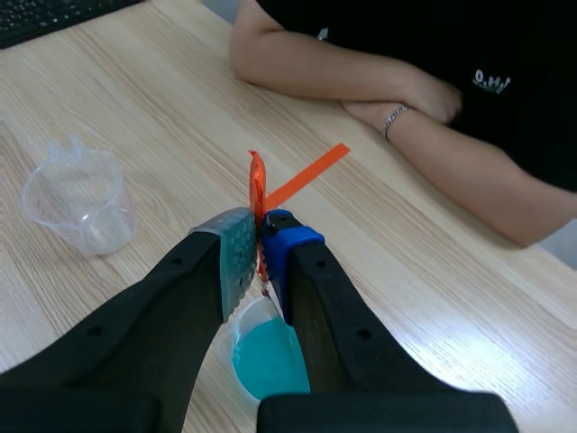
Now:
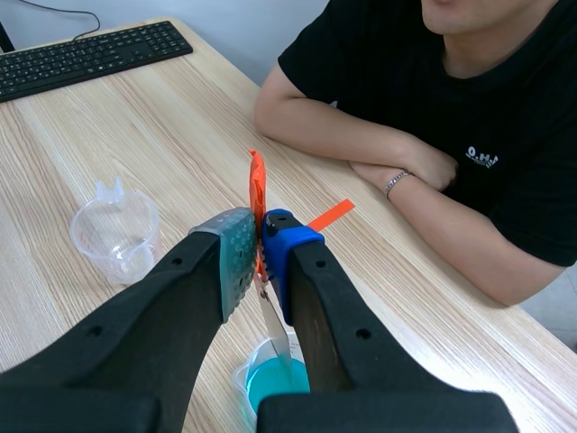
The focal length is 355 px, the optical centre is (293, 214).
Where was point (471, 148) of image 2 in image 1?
[478, 72]
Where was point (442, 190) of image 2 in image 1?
[447, 123]
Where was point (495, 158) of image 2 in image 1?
[507, 80]
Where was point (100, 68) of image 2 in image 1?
[55, 20]
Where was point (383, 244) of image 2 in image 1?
[384, 189]
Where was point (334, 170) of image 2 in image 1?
[325, 112]
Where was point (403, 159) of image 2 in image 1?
[401, 91]
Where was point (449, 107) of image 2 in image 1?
[452, 22]
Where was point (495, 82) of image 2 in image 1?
out of view
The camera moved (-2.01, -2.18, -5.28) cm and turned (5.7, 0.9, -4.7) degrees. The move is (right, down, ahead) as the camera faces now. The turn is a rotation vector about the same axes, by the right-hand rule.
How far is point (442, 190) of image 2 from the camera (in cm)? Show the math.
Match in image 1: (447, 123)
Lens distortion: small
With the camera's turn undone = (447, 123) rotated by (-5.7, -0.9, 4.7) degrees = (443, 173)
Parallax in y = 173 - 190 = -17 px
Pixels from centre = 173 - 214 = -41 px
Depth = (focal length × move down - pixels from centre × move ahead) / parallax = (355 × (-2.18) - (-41) × (-5.28)) / (-17) = (-773.9 - 216.48) / (-17) = -990.38 / (-17) = 58.3 cm
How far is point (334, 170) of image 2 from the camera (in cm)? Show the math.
Match in image 1: (325, 112)
Lens distortion: small
With the camera's turn undone = (325, 112) rotated by (-5.7, -0.9, 4.7) degrees = (325, 152)
Parallax in y = 152 - 170 = -18 px
Pixels from centre = 152 - 214 = -62 px
Depth = (focal length × move down - pixels from centre × move ahead) / parallax = (355 × (-2.18) - (-62) × (-5.28)) / (-18) = (-773.9 - 327.36) / (-18) = -1101.26 / (-18) = 61.2 cm
